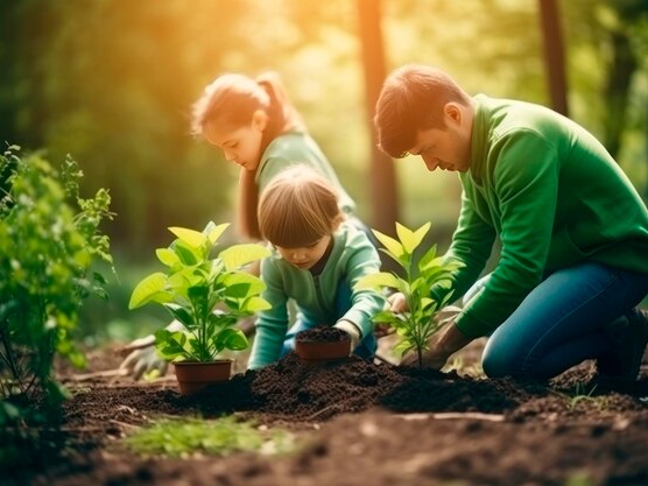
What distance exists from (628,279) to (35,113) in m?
13.9

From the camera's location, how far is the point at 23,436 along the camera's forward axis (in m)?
3.58

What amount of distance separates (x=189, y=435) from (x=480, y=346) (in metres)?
4.22

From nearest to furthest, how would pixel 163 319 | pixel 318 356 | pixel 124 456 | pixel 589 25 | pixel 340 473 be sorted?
1. pixel 340 473
2. pixel 124 456
3. pixel 318 356
4. pixel 163 319
5. pixel 589 25

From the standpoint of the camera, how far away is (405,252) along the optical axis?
4.56 meters

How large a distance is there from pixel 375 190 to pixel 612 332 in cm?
628

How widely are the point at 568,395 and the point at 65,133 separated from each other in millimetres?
13039

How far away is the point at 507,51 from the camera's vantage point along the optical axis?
16.0 metres

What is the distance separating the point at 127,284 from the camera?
1486cm

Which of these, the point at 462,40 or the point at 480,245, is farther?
the point at 462,40

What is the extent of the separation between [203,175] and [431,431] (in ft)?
60.1

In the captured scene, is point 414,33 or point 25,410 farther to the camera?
point 414,33

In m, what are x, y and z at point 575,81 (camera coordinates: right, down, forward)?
(4.59, -2.96, 17.76)

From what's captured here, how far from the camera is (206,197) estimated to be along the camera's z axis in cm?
2115

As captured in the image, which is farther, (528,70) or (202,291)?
(528,70)

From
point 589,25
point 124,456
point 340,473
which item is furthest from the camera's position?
point 589,25

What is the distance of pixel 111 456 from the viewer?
11.0 ft

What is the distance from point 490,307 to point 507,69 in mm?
12738

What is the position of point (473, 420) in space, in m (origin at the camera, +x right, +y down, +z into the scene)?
(0.52, 0.61, 3.38)

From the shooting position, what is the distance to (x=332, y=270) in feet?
16.9

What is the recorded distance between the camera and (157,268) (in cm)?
1778

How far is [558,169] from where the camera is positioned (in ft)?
14.6

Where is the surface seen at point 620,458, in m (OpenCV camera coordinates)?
(0.86, 0.62, 2.81)
